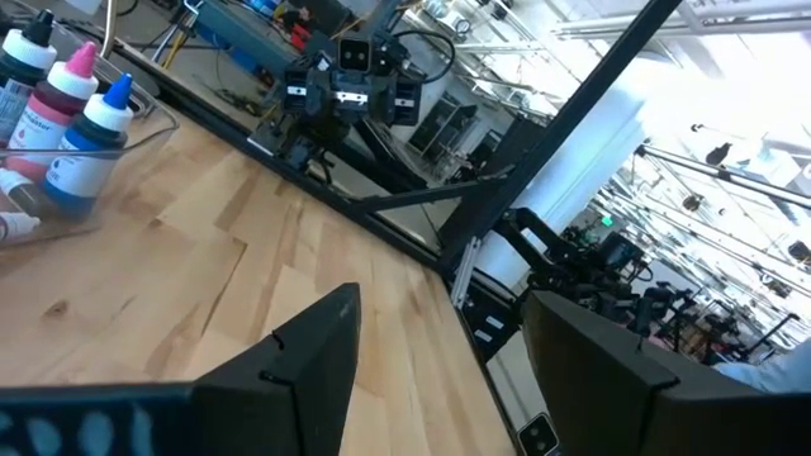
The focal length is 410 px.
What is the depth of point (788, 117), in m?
3.075
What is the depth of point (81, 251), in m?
0.291
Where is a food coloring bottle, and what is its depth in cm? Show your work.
Pixel: (77, 175)
Edges: (58, 209), (129, 75)
Apparent span = √((129 - 58)² + (209 - 75)²) = 152 px
Actual span ≈ 11.7 cm
Distance from the camera = focal length × actual span / apparent span = 410 × 11.7 / 152 = 31.6 cm
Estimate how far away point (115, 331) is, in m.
0.260
